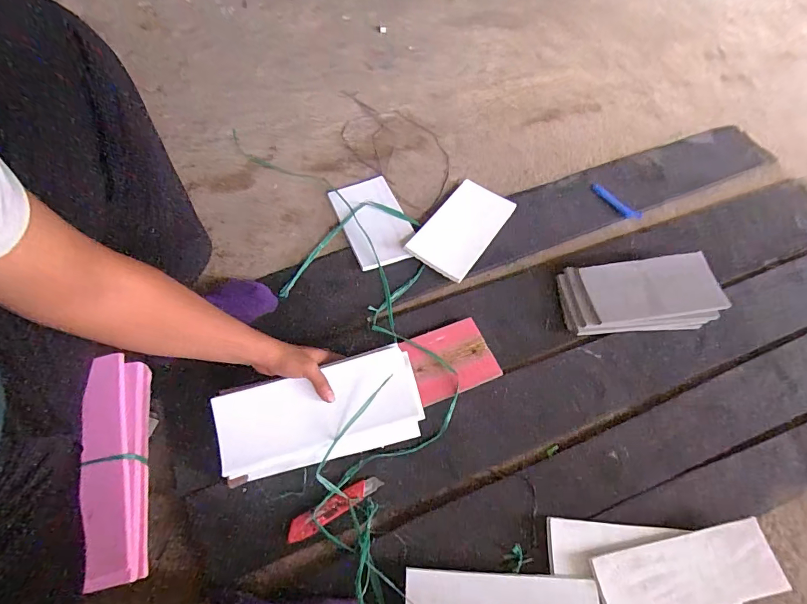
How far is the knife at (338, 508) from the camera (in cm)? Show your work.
Opposite edges: (287, 537), (382, 481)
True size parallel to the image plane ≈ 17.5 cm
Size in pixels = √((382 - 287)² + (537 - 481)²) = 110 px
Focal length ≈ 410 px
Distance = focal length × true size / size in pixels = 410 × 17.5 / 110 = 65.2 cm
